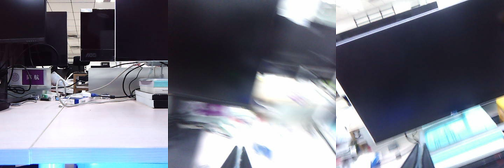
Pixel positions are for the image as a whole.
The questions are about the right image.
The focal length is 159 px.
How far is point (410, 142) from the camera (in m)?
0.72
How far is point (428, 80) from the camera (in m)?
0.46
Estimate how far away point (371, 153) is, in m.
0.70
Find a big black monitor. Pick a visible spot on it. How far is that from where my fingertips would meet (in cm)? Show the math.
Where the fingertips would meet: pixel (420, 145), depth: about 9.6 cm
Big black monitor: pixel (426, 69), depth: about 44.6 cm
Ahead = object depth - fingertip depth = 44.6 - 9.6 = 35.0 cm
Right of the fingertips: about -1.5 cm
Down from the fingertips: about -7.6 cm
Total distance = sqrt(ahead^2 + right^2 + down^2) = sqrt(35.0^2 + (-1.5)^2 + (-7.6)^2) = 35.8 cm
